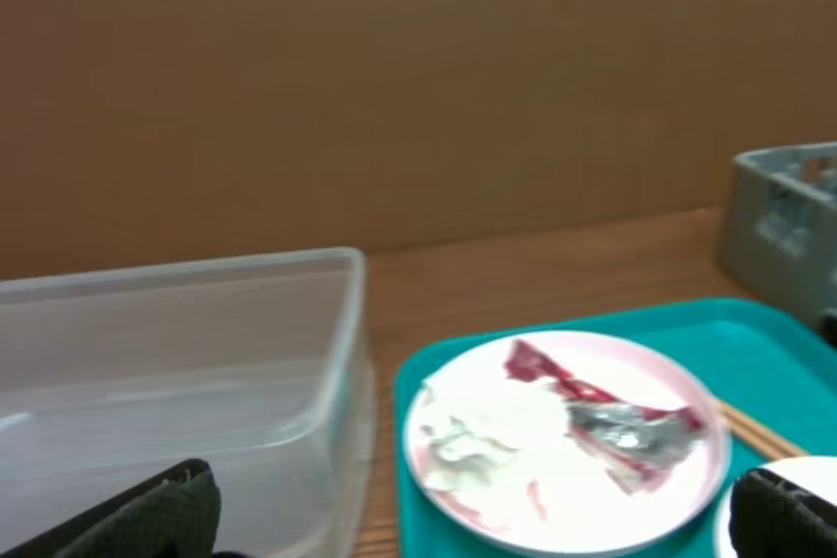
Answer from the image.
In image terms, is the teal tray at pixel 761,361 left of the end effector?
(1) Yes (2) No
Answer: 2
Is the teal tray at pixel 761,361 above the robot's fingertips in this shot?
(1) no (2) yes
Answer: 2
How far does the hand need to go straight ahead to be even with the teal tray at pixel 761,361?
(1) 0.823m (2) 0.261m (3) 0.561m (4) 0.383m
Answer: 2
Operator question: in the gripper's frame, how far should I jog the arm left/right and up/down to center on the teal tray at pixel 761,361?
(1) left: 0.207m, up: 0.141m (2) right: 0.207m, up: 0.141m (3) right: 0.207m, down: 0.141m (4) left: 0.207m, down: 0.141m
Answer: 3
